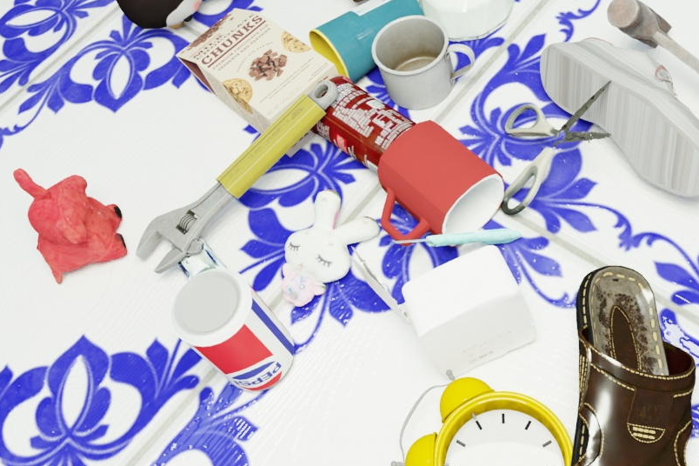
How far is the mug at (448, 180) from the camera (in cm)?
78.4
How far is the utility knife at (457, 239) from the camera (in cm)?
74.7
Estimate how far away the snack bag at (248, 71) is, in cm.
92.5
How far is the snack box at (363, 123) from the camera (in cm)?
84.9
